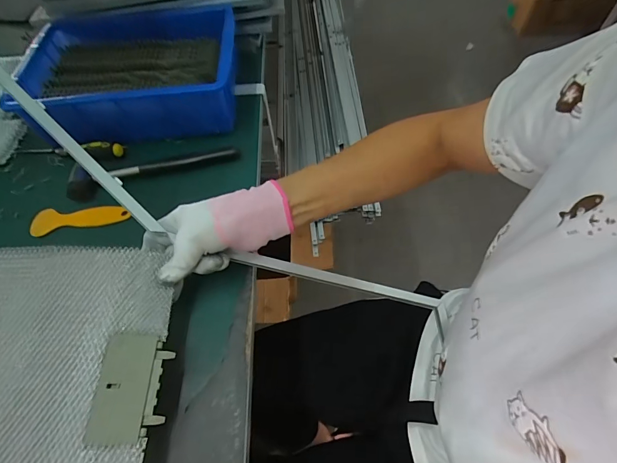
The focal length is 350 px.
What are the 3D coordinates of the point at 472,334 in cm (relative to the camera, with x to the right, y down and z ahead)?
(12.9, 8.1, 27.5)

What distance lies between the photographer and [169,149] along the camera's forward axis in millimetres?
519

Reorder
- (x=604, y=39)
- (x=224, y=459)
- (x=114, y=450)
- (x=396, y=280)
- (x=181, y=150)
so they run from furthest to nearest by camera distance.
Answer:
(x=396, y=280)
(x=181, y=150)
(x=224, y=459)
(x=114, y=450)
(x=604, y=39)

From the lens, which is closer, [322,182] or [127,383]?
[127,383]

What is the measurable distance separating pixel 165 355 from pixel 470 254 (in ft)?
3.355

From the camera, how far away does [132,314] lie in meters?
0.330

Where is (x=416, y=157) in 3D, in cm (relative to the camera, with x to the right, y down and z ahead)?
(11.8, -8.0, 38.1)

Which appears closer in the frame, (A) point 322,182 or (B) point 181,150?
(A) point 322,182

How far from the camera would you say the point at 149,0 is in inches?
21.92

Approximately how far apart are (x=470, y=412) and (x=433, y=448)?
0.500ft

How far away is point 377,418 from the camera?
1.419 ft

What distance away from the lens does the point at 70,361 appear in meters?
0.308

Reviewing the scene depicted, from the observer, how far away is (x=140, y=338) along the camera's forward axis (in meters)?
0.319

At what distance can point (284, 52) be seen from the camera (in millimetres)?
920

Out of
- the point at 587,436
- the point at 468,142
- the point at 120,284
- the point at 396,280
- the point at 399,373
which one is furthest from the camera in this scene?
the point at 396,280

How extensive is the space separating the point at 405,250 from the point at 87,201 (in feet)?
2.914

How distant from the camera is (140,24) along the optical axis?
56.0 cm

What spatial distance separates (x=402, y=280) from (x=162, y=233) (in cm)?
92.4

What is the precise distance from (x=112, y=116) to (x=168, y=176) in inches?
4.20

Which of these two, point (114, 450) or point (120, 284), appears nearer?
point (114, 450)

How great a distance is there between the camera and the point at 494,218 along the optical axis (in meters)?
1.059

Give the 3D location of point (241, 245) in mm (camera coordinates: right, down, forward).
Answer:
(-66, 14, 348)

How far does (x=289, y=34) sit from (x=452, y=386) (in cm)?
95.4
